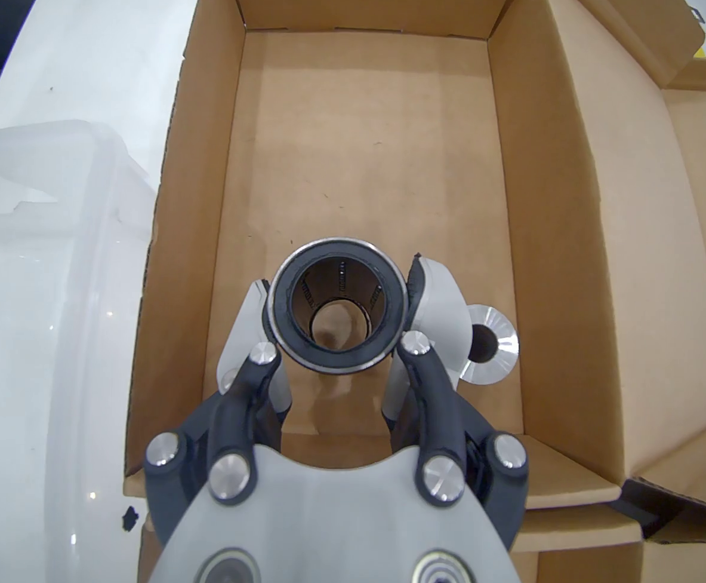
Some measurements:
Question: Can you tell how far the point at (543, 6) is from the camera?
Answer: 0.158m.

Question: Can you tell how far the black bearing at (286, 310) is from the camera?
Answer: 0.103m.

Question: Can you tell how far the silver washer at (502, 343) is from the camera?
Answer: 0.137m.

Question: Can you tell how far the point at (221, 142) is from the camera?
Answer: 0.189m.

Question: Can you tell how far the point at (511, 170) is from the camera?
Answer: 0.198m.

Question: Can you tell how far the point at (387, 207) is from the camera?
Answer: 0.199m.

